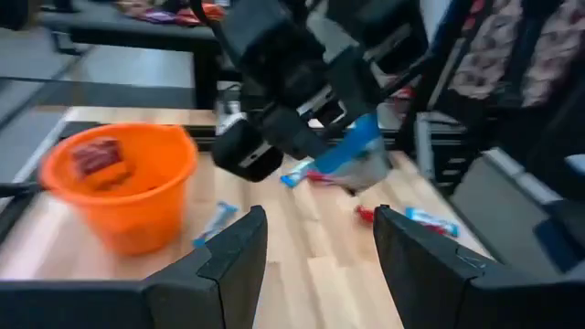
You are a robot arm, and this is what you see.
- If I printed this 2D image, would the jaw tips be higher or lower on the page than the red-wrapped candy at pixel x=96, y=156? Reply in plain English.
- In the 2D image, the jaw tips appear lower than the red-wrapped candy at pixel x=96, y=156.
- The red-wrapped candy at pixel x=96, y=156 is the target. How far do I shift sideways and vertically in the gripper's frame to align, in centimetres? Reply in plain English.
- Go 29 cm to the left and 7 cm down.
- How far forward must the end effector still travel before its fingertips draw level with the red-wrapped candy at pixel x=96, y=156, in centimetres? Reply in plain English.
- About 29 cm along the axis.
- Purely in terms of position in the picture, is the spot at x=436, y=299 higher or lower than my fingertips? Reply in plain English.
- The spot at x=436, y=299 is lower in the picture.
